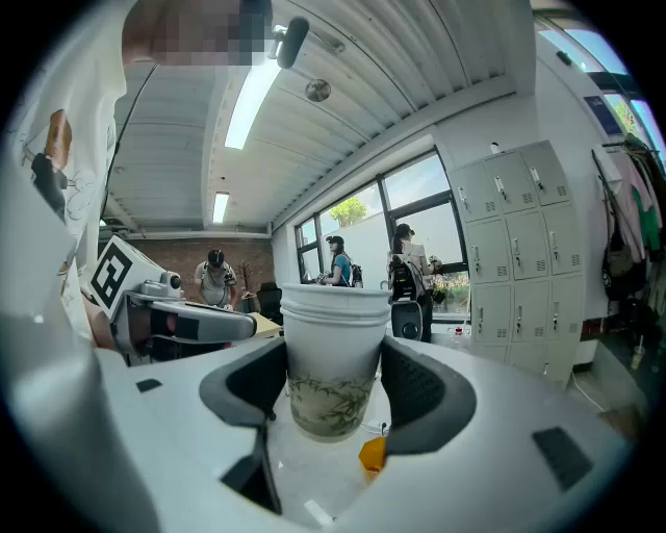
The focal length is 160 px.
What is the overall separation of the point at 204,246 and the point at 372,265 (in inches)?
158.50

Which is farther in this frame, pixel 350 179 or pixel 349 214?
pixel 349 214

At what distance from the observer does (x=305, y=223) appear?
148.34 inches

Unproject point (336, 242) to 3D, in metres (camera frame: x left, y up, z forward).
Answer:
(-0.039, 0.290, 2.025)

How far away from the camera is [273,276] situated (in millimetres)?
4504

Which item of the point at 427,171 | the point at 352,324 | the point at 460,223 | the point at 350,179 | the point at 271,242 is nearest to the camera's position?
the point at 352,324

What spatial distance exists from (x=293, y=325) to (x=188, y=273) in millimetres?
4566

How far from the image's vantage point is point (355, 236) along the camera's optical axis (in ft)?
8.738

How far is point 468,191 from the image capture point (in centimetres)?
87.7

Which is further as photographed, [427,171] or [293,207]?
[293,207]

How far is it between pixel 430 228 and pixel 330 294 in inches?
82.39

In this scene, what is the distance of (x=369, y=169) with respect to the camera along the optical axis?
200.2 cm

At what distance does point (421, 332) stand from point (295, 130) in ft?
8.423

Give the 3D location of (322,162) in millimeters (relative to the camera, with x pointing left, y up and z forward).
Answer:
(179, 1569, 2181)

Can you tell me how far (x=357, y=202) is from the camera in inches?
101.76

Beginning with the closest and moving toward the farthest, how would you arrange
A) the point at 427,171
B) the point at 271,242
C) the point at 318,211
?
the point at 427,171, the point at 318,211, the point at 271,242

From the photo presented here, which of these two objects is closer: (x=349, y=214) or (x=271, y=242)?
(x=349, y=214)

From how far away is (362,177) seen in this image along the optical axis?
220.9cm

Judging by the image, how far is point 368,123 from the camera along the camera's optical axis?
1.519 meters

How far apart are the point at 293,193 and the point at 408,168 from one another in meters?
2.123

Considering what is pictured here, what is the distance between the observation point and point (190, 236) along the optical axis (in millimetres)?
3012

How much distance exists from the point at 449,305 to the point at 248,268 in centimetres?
449.4

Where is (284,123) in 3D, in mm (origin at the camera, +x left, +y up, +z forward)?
(551, 1587, 1373)
